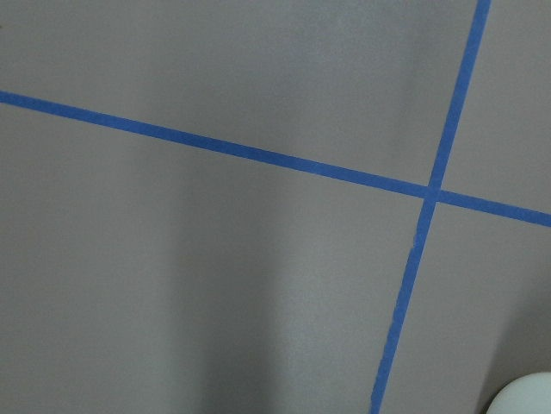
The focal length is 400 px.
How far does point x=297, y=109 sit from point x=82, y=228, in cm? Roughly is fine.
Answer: 21 centimeters
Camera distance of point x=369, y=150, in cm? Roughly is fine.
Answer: 32 centimeters
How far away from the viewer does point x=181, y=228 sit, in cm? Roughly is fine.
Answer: 34 centimeters
